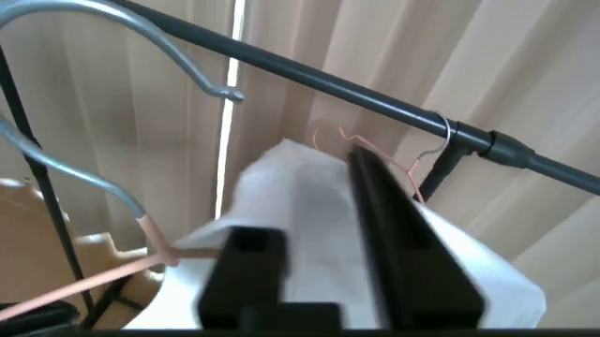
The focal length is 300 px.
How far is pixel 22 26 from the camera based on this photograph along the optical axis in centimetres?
62.0

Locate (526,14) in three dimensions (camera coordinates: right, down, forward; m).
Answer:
(0.341, -0.229, 0.446)

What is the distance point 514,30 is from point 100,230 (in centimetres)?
140.7

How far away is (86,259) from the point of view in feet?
3.870

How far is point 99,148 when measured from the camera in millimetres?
839

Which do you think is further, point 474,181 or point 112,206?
point 112,206

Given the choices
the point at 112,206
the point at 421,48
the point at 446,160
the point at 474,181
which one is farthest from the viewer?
the point at 112,206

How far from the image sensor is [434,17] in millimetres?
474

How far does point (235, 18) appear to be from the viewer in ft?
1.819

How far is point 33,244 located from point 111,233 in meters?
0.348

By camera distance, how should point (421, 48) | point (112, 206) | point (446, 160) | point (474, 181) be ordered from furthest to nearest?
1. point (112, 206)
2. point (474, 181)
3. point (421, 48)
4. point (446, 160)

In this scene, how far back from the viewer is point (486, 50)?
0.489 meters

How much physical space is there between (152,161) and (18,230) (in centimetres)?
85.5

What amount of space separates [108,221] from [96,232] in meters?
0.150

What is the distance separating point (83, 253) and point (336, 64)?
1239 millimetres

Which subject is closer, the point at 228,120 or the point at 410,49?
the point at 410,49

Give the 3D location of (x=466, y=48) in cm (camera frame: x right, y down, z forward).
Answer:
(27.8, -19.7, 49.4)

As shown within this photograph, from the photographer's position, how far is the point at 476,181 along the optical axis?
67.6cm

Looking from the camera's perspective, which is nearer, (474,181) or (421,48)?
(421,48)

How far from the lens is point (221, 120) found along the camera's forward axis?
0.719 m

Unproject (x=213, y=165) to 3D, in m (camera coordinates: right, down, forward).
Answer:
(-0.230, -0.007, 0.831)

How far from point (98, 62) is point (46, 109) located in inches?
9.85

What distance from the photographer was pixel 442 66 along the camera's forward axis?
0.522 metres
